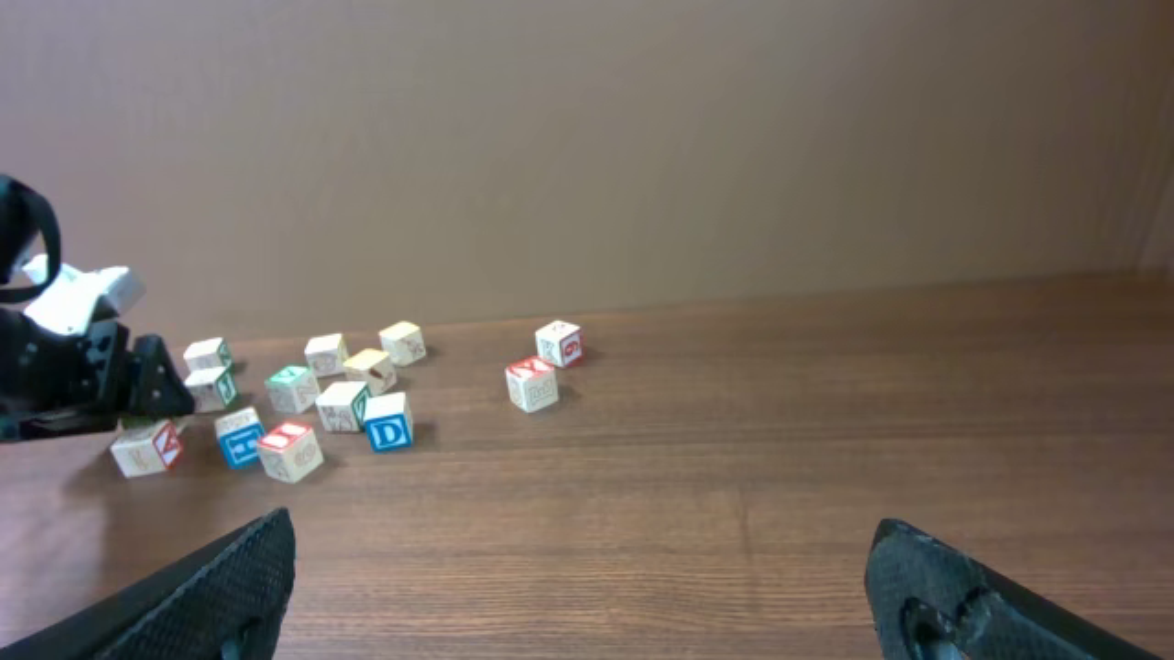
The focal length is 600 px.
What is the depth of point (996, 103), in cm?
53.0
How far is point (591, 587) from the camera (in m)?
0.311
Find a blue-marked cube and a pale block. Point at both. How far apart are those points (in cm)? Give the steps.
Blue-marked cube: at (389, 413), depth ≈ 43.7 cm
Pale block: at (343, 396), depth ≈ 46.4 cm
Offset in the image plane ≈ 4.6 cm
Depth offset = 46.4 − 43.7 = 2.7 cm
Distance = √(offset in the image plane² + depth offset²) = √(4.6² + 2.7²) = 5.3 cm
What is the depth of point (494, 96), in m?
0.547
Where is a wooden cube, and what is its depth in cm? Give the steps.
Location: (287, 448)
Opposite edges: (264, 469), (314, 436)
Apparent span = √((314 − 264)² + (469 − 436)²) = 60 px
Physical span ≈ 4.2 cm
Distance from the camera = focal length × physical span / apparent span = 600 × 4.2 / 60 = 42.0 cm
